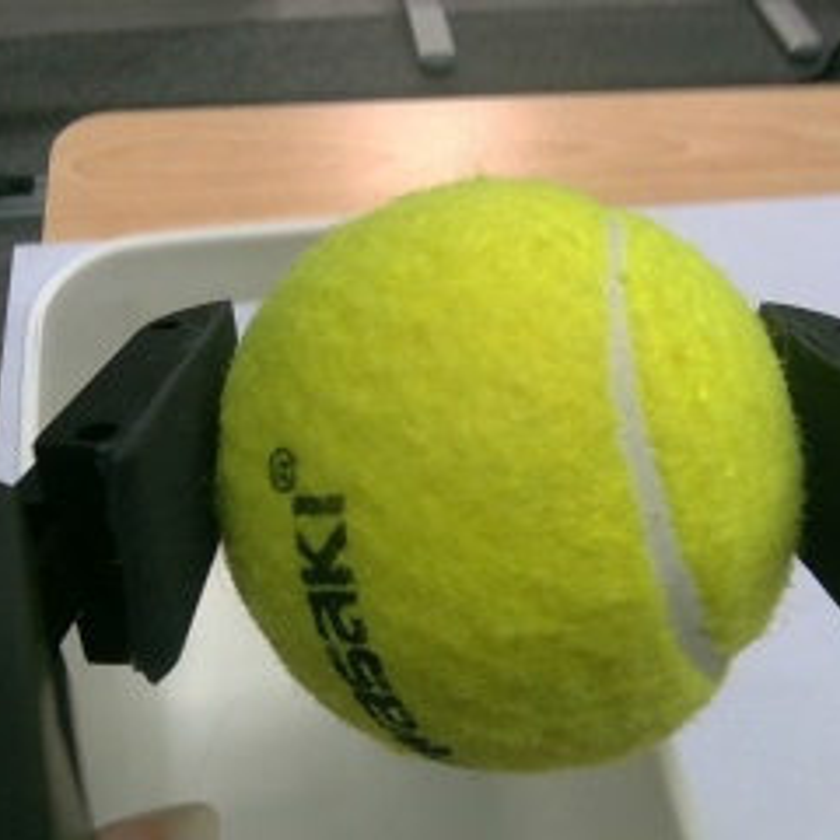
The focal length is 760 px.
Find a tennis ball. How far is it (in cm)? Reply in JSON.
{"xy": [509, 456], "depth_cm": 6.0}
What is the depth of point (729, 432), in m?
0.064
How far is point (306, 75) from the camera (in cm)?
144.2
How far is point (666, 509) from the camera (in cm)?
6.1
